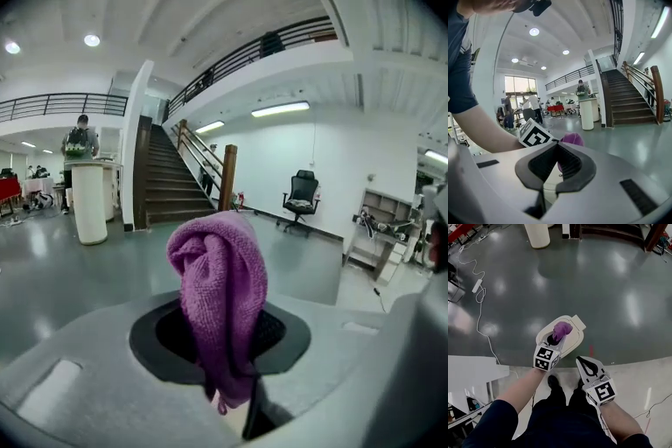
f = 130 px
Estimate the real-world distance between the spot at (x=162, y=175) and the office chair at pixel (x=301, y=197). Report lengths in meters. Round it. 2.6
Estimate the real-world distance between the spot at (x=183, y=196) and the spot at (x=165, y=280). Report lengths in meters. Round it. 1.8
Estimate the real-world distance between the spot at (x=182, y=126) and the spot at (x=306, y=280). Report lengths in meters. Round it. 4.1
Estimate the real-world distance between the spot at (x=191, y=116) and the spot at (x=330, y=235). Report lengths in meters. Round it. 4.3
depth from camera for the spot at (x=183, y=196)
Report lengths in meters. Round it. 2.3
